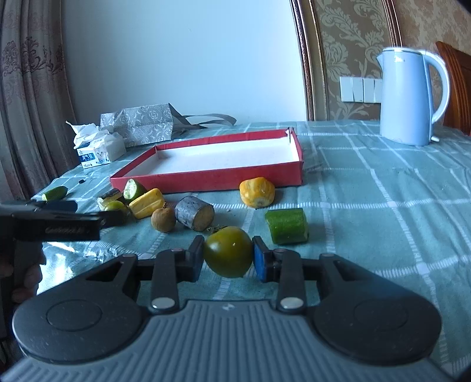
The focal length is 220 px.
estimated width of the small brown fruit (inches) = 1.2
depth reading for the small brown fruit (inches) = 9.2
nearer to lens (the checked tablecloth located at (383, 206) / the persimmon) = persimmon
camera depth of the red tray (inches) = 11.8
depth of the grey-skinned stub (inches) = 8.6
